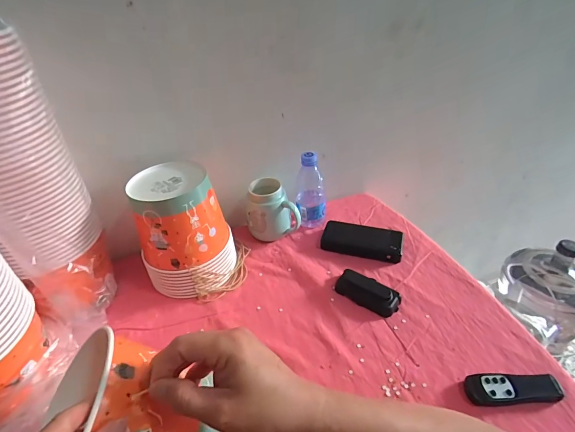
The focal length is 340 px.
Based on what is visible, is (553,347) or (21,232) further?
(553,347)

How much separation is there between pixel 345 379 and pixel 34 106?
0.539 metres

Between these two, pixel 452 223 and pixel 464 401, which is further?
pixel 452 223

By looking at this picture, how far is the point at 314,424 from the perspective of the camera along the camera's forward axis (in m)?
0.287

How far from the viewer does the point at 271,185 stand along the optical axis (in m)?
0.678

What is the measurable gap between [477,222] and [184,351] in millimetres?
1071

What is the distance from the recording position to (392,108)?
753mm

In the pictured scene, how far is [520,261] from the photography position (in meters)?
1.152

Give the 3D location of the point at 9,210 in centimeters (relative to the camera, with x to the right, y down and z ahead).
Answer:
(-33.4, -0.6, 41.0)

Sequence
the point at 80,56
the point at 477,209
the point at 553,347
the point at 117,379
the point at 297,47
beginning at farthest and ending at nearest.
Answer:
the point at 553,347, the point at 477,209, the point at 297,47, the point at 80,56, the point at 117,379

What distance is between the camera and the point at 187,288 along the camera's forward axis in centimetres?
59.9

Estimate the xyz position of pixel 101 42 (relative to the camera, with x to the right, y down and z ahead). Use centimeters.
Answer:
(-27.6, -25.7, 50.6)

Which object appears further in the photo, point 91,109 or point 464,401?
point 91,109

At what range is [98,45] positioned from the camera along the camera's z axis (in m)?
0.506

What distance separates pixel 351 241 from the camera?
0.686 m

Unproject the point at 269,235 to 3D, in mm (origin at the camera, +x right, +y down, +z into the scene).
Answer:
(-37, 41, 703)

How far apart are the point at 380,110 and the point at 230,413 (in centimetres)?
68.8

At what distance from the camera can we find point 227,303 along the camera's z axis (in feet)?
1.958

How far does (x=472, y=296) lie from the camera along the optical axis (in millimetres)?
578

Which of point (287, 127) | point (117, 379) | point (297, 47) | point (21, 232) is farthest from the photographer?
point (287, 127)

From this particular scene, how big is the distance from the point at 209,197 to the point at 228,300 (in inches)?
7.26

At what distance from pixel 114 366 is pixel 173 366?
0.220ft

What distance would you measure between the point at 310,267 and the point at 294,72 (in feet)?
1.194
